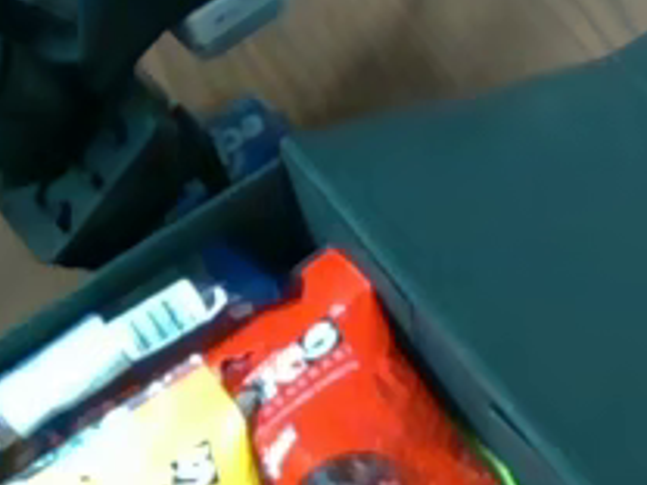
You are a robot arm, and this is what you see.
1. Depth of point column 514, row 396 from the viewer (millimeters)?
308 mm
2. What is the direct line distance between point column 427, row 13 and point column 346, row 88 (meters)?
0.058 m
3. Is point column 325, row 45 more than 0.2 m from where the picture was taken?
Yes
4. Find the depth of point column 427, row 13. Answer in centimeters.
49.1 cm
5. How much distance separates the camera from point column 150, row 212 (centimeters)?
37.7 cm
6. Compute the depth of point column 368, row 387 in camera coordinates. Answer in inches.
13.0 in
